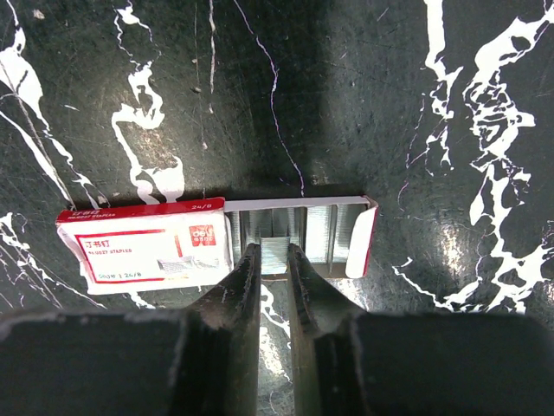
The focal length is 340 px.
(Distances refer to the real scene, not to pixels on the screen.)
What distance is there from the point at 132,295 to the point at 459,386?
6.64 inches

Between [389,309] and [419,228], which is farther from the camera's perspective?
[389,309]

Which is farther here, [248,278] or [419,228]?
[419,228]

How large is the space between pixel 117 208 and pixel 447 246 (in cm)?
15.4

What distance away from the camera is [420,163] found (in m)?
0.14

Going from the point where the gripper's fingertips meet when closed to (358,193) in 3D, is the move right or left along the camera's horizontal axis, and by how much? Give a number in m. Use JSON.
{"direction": "right", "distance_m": 0.036}

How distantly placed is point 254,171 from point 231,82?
36mm

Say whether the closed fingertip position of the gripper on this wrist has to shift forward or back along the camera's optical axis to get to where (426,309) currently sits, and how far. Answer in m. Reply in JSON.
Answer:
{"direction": "forward", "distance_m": 0.038}

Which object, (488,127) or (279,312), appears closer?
(488,127)

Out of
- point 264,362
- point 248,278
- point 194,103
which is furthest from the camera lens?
point 264,362

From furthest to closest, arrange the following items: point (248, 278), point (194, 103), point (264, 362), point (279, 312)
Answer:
point (264, 362)
point (279, 312)
point (194, 103)
point (248, 278)

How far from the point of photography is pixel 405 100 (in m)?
0.13

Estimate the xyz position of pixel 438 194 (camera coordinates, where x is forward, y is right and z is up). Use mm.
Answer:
(151, 71, 8)

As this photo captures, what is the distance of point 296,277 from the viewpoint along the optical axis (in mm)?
104

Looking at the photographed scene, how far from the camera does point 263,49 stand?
118 mm

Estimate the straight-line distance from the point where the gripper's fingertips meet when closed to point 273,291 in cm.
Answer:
3.3

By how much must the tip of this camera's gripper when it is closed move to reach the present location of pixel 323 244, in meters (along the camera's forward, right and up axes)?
(0.005, 0.021, 0.004)

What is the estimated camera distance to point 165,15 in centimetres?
11.1

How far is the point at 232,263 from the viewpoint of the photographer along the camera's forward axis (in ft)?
0.50

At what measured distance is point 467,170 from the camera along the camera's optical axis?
0.15 metres

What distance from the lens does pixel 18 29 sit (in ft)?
0.36

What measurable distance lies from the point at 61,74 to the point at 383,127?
0.12m

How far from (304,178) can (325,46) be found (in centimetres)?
5.1

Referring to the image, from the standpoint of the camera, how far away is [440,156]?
142 mm

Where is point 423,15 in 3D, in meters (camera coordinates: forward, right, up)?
(0.115, 0.049, 0.067)

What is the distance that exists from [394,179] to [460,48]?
5.4 cm

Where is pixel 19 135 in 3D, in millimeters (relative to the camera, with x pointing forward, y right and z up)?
(127, -99, 29)
